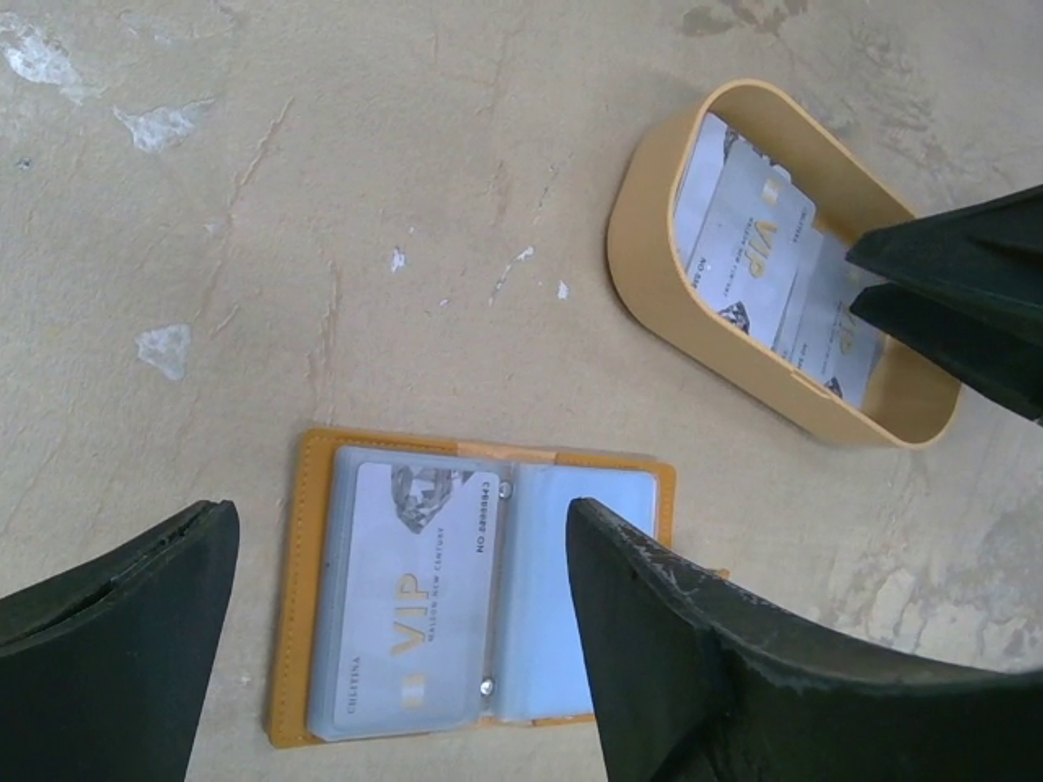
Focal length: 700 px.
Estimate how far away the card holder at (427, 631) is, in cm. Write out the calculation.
Real span ≈ 10.0 cm
Opposite edges: (460, 727), (486, 443)
Span in the image = √((486 − 460)² + (727 − 443)²) = 285 px
Distance = focal length × real span / span in the image = 700 × 10.0 / 285 = 24.6 cm
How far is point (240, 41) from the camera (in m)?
0.229
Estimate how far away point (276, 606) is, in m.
0.229
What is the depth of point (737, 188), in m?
0.291
